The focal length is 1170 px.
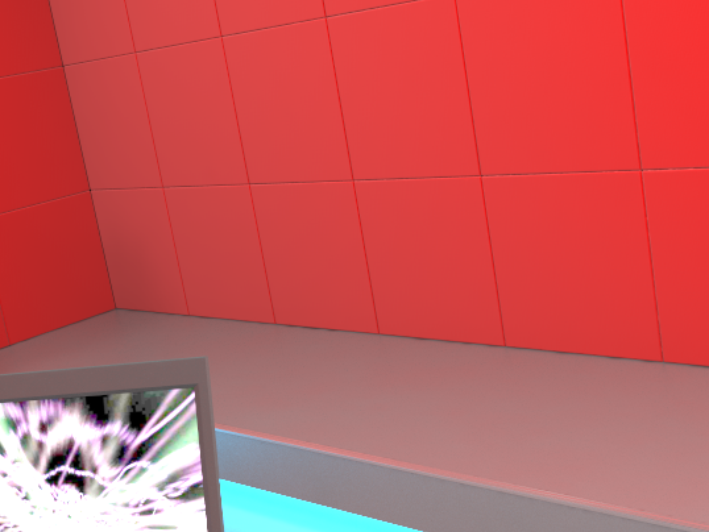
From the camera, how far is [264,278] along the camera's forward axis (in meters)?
4.05

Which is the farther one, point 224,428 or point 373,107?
point 373,107

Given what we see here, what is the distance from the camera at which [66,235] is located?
4608 millimetres

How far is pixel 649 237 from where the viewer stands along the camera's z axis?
2.96 metres

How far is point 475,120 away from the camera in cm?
323

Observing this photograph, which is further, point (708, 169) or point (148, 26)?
point (148, 26)

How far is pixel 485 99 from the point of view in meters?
3.19

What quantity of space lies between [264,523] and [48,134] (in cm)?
214

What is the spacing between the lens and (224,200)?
161 inches

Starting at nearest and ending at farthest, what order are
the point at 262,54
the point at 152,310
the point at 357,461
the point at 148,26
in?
1. the point at 357,461
2. the point at 262,54
3. the point at 148,26
4. the point at 152,310

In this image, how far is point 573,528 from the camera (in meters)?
2.31

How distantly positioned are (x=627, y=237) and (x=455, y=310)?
2.13 feet

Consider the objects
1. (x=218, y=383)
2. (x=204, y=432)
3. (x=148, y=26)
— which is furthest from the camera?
(x=148, y=26)

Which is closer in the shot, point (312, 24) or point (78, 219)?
point (312, 24)

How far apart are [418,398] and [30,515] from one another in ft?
6.75

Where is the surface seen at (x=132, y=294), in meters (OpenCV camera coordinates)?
(-0.89, 0.11, 4.67)

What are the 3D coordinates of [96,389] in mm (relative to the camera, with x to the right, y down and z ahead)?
(-232, 111, 1039)

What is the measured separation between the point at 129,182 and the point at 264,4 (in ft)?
3.59

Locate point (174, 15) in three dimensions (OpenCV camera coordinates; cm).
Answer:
(-62, -86, 401)

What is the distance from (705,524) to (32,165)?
10.3 feet

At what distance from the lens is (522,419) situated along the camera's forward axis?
279 centimetres

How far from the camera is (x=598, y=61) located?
2.92 m

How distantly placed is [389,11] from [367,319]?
0.98 meters
